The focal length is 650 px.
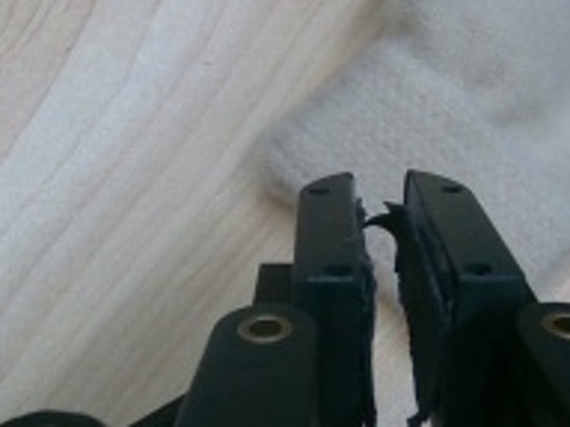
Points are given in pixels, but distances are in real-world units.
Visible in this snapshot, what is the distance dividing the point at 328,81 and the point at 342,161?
2.6 centimetres

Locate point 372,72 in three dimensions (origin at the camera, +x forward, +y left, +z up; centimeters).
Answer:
(17.6, -2.4, 3.8)

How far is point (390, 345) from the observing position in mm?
163

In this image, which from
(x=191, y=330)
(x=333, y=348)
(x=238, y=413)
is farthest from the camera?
(x=191, y=330)

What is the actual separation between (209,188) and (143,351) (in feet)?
0.146

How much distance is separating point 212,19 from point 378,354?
10.4 centimetres

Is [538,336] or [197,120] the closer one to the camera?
[538,336]

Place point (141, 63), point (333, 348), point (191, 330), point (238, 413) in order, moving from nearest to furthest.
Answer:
point (238, 413) < point (333, 348) < point (191, 330) < point (141, 63)

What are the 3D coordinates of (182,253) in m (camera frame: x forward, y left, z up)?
(0.166, 0.026, -0.010)

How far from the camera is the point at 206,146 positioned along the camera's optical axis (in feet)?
0.572

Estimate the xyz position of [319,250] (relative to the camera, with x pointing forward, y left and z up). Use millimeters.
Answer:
(90, -5, -5)

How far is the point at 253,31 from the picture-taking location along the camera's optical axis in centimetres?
18.6

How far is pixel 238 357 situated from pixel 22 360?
102 millimetres

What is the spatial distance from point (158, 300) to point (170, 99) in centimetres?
5.5

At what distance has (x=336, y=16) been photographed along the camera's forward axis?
0.622 ft

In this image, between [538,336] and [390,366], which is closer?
[538,336]

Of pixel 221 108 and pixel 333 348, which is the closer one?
pixel 333 348

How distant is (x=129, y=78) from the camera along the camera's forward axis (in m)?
0.179

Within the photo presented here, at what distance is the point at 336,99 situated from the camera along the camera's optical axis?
0.569 feet

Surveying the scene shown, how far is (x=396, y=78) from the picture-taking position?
17.4 centimetres

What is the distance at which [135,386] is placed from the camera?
155 millimetres

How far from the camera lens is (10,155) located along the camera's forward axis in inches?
6.68

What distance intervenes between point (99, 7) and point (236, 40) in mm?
38
